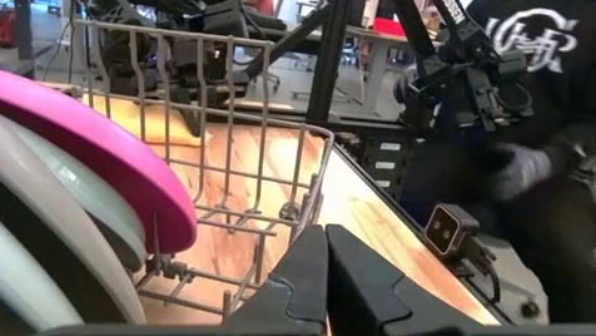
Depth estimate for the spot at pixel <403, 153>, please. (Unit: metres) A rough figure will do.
0.96 m.

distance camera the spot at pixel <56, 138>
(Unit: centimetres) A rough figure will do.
Depth: 19 cm.

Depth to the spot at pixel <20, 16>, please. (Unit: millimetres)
2856 mm from the camera.

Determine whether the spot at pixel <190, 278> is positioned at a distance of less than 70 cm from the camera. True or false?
True.

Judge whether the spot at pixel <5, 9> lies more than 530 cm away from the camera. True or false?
False.

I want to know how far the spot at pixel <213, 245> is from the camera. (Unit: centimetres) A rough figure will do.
It's 39 cm away.

